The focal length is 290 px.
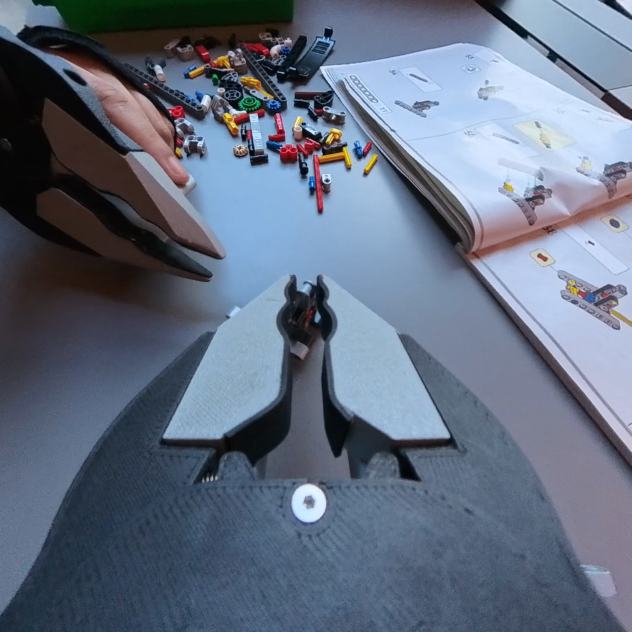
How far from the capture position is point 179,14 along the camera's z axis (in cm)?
32.1

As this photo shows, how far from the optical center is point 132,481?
5.6cm

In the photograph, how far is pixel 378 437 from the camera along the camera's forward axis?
6.6 cm

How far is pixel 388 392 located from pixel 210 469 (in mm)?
46

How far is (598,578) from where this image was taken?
12.4cm

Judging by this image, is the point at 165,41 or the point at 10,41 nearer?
the point at 10,41

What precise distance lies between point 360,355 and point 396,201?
0.19 meters

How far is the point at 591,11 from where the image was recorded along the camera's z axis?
1.288 feet

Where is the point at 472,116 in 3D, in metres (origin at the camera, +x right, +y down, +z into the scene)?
(0.145, -0.185, 0.264)

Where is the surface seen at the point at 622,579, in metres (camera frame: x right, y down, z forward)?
(0.141, 0.121, 0.142)

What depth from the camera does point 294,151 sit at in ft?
0.81

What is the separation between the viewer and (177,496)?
0.05 metres

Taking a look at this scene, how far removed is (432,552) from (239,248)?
0.651 feet

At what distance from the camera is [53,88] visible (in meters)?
0.12

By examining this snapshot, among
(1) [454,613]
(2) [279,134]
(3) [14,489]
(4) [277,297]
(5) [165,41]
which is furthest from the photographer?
(5) [165,41]

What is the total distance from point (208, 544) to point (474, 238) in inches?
8.53

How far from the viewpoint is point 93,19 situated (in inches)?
12.22

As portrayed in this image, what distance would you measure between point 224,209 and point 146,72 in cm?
22.2

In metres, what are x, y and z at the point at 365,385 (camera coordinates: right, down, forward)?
(0.013, 0.018, 0.078)

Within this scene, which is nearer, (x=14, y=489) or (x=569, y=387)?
(x=14, y=489)

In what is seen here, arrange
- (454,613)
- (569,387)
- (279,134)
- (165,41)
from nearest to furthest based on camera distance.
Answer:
(454,613), (569,387), (279,134), (165,41)

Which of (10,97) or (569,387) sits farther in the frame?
(569,387)

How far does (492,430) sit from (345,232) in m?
0.18
